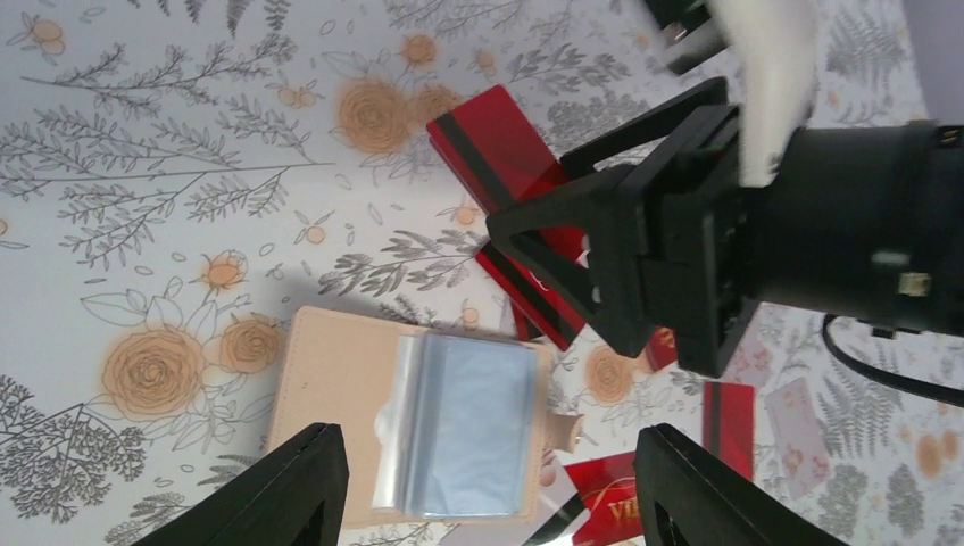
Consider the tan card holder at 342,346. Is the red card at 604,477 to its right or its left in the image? right
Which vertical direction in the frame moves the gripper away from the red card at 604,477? up
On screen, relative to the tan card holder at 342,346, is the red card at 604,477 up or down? down
